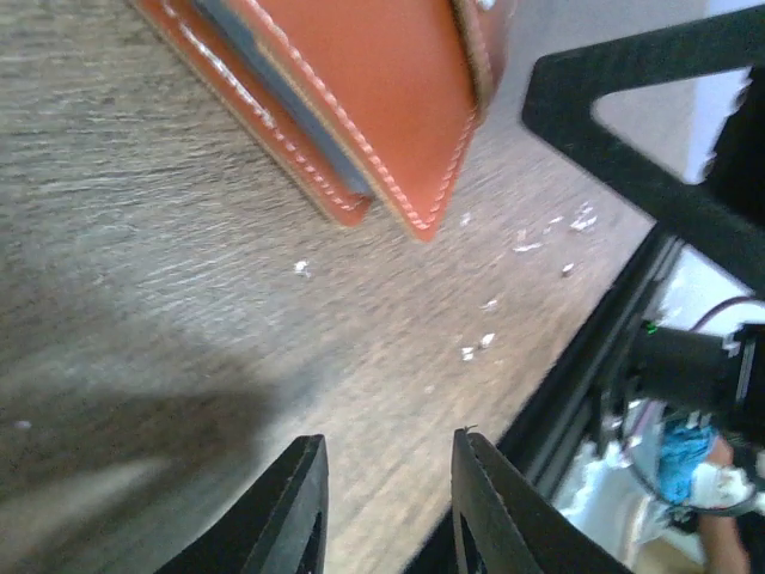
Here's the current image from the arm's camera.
### To look directly at the grey credit card near 237,35, should a person facing the camera head-on turn right or left? Format: JSON
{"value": "right"}

### If the robot grabbed at the view's centre and missed the grey credit card near 237,35, which way should the next attempt move, right or left? Format: JSON
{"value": "left"}

